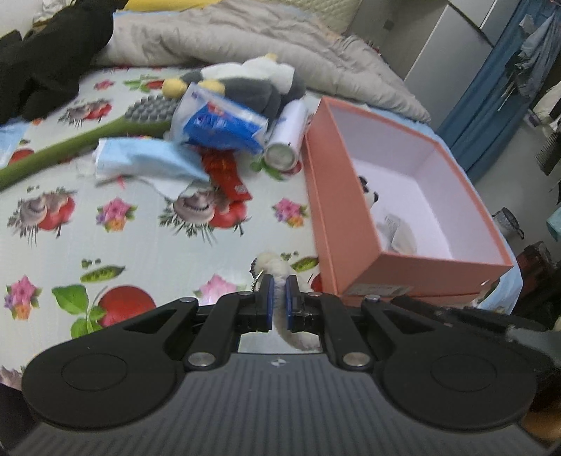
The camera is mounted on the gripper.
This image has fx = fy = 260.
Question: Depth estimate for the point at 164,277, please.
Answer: I'd say 270mm.

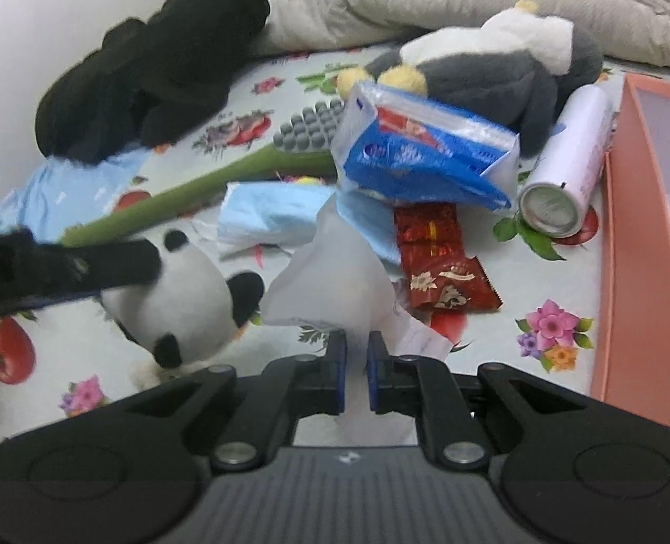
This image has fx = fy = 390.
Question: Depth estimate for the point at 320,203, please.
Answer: I'd say 319mm.

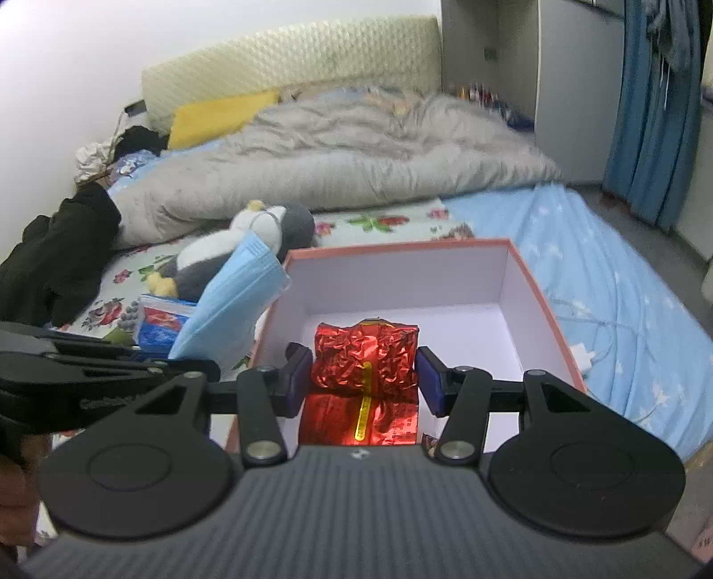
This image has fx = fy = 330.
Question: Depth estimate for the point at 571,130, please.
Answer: I'd say 1588mm.

